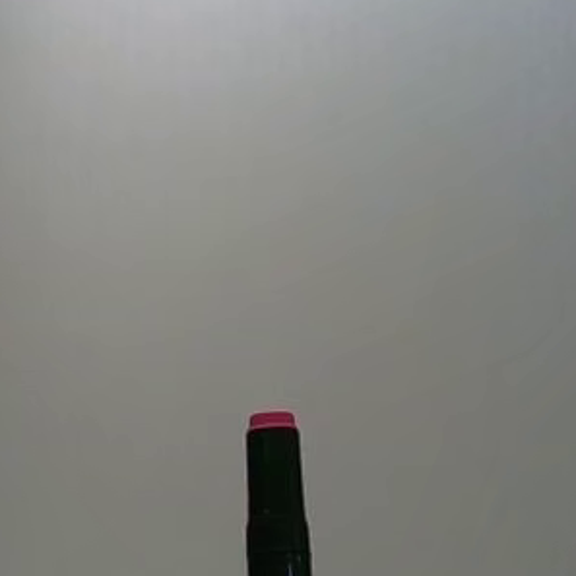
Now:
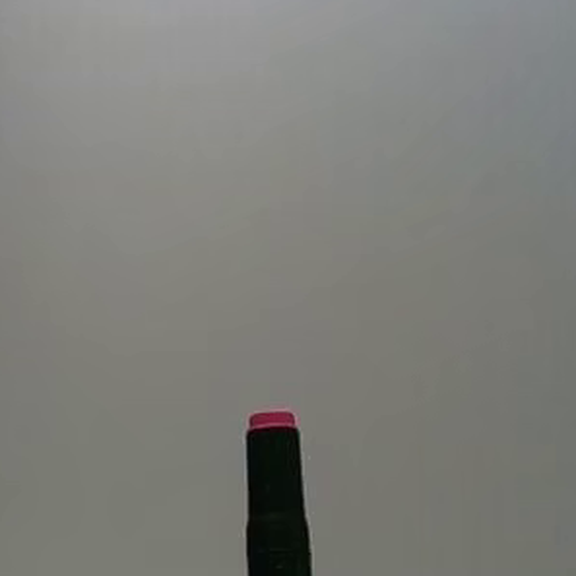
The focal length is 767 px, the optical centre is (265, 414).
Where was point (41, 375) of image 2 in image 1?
[37, 461]
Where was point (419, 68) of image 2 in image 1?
[379, 184]
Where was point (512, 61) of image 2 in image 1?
[460, 179]
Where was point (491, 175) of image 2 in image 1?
[445, 280]
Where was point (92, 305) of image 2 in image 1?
[85, 395]
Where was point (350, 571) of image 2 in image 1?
out of view
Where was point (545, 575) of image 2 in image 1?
out of view
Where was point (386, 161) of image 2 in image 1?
[352, 266]
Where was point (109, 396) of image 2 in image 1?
[101, 482]
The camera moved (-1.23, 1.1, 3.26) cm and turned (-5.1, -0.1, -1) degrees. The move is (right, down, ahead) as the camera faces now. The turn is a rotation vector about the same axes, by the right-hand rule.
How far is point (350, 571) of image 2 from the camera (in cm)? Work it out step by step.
Match in image 1: out of view, so can't triangulate
Depth ≈ 44.0 cm
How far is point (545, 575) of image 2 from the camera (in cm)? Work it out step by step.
Match in image 1: out of view, so can't triangulate
Depth ≈ 37.2 cm
